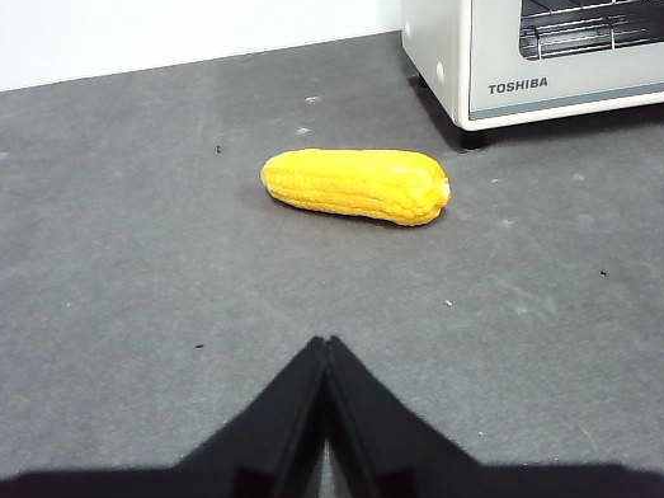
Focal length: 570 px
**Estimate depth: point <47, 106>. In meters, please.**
Roughly 0.645 m.

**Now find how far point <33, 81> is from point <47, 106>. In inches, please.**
Roughly 3.5 in.

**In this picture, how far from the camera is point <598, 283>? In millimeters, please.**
Roughly 302 mm.

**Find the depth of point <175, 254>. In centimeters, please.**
Roughly 36.8 cm.

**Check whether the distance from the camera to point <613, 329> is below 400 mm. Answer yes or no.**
Yes.

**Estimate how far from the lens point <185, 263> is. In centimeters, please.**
Roughly 35.8 cm.

